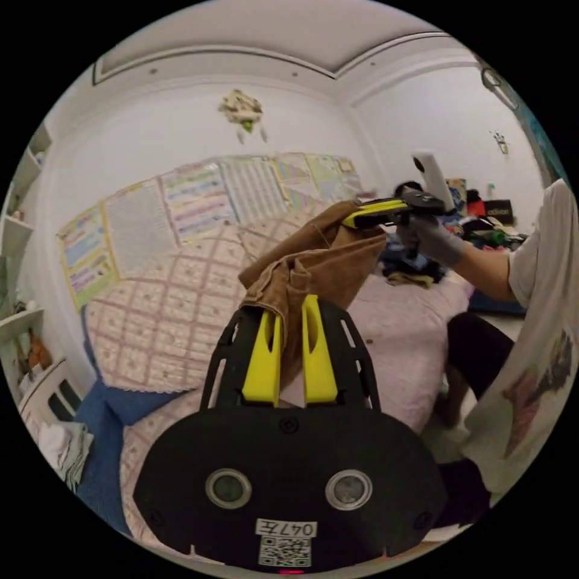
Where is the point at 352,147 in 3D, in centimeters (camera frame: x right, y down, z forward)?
(120.7, -292.5, 250.7)

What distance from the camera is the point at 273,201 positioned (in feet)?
6.206

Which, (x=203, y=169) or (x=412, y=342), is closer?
(x=412, y=342)

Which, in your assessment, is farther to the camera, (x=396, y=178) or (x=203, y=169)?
(x=396, y=178)

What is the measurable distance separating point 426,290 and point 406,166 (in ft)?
11.197

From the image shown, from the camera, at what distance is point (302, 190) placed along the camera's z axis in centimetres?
208.2

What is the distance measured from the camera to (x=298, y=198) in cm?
207.2

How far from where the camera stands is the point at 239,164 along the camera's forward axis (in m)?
1.569

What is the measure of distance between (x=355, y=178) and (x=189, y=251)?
10.191ft

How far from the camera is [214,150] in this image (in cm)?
137.1

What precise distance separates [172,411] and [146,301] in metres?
0.730

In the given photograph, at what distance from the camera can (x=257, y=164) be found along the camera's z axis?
1.678m

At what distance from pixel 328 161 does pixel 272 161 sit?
3.522 ft

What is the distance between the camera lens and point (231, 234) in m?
1.275

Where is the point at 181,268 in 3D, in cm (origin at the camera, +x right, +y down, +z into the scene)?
(-75.0, -17.8, 101.6)

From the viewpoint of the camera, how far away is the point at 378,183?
3.030 meters

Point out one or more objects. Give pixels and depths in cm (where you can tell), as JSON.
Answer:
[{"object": "white shirt", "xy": [536, 350]}, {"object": "brown pants", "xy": [321, 260]}, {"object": "postered wall", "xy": [180, 204], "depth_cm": 134.3}, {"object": "pale pink cover", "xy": [398, 338], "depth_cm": 77.3}]

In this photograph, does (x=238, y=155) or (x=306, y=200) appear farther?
(x=306, y=200)
